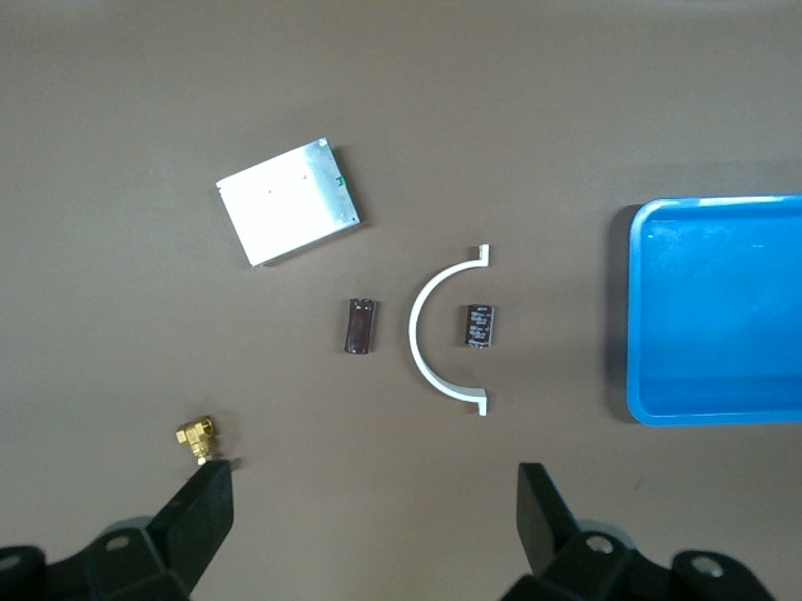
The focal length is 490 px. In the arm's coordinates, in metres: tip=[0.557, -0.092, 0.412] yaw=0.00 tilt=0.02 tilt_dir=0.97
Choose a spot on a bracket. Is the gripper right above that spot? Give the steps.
Bracket: at (415, 331)
Spot straight below the gripper: (393, 332)
Error right in the image ≈ 0.026 m
Error up in the image ≈ 0.001 m
Image right, in the arm's axes = (cos(yaw), sin(yaw)) = (cos(0.00), sin(0.00)) = (1.000, 0.000)
Image up, in the arm's axes = (-sin(yaw), cos(yaw)) = (0.000, 1.000)
Move = error right × image right + error up × image up = 0.026 × (1.000, 0.000) + 0.001 × (0.000, 1.000) = (0.026, 0.001) m
Goal = tip + move = (0.557, -0.092) + (0.026, 0.001) = (0.583, -0.091) m
Length of the move = √(0.026² + 0.001²) = 0.026 m
Lined up (within 0.02 m)? 0.026 ≥ 0.02, so no
